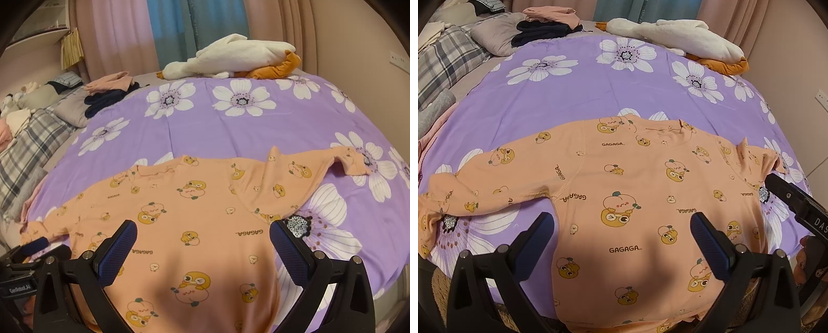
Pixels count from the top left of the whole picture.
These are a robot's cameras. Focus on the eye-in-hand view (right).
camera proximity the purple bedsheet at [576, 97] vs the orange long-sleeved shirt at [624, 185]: orange long-sleeved shirt
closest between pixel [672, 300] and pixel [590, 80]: pixel [672, 300]
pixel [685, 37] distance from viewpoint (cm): 53
